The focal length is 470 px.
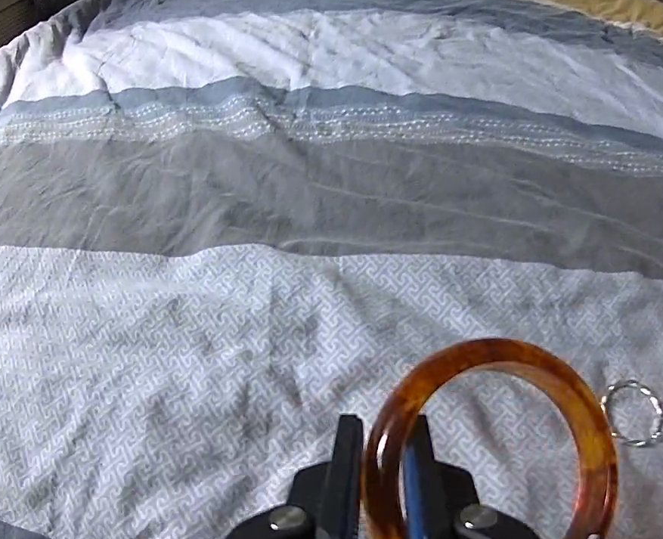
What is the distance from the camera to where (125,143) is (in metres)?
0.381

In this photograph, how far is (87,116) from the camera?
0.429m

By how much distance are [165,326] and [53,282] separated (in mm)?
101

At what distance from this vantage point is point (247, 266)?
0.844 feet

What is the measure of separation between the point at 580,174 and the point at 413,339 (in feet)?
0.784

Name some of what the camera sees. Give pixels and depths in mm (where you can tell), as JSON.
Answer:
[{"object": "bed", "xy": [240, 190], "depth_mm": 320}, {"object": "amber bangle", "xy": [572, 402]}, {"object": "small silver ring", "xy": [636, 413]}]

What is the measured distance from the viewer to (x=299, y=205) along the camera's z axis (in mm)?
306

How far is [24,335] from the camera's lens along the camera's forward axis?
0.231m

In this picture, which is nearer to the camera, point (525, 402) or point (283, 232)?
point (525, 402)

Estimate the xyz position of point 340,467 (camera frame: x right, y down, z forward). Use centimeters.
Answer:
(0.1, 4.2, 9.4)

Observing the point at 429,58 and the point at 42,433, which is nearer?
the point at 42,433

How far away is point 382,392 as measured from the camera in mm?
204

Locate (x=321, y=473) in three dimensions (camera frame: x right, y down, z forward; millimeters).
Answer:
(-3, 46, 98)

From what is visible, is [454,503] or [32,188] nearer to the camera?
[454,503]

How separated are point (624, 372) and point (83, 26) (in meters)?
1.025

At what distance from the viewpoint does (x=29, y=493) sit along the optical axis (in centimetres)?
16.6

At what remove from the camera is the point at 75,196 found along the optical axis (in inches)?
12.82

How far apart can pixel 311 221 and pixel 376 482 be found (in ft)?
0.681
